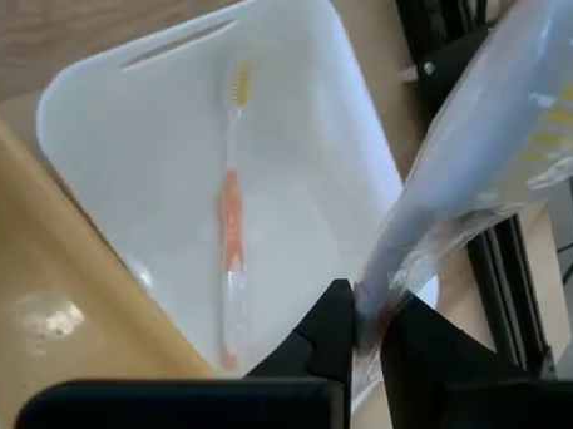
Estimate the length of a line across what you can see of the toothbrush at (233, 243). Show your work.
Real span ≈ 18.4 cm
Edge pixels: (233, 369), (235, 69)
Apparent span = √((235 - 233)² + (369 - 69)²) = 300 px
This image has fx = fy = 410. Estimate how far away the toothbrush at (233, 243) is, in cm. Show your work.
Distance from the camera = focal length × real span / apparent span = 410 × 18.4 / 300 = 25.1 cm
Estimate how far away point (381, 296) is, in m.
0.090
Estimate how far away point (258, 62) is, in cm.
25.3
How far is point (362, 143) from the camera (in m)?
0.296
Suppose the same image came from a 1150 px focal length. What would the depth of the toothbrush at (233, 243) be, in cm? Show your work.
Distance from the camera = focal length × real span / apparent span = 1150 × 18.4 / 300 = 70.5 cm
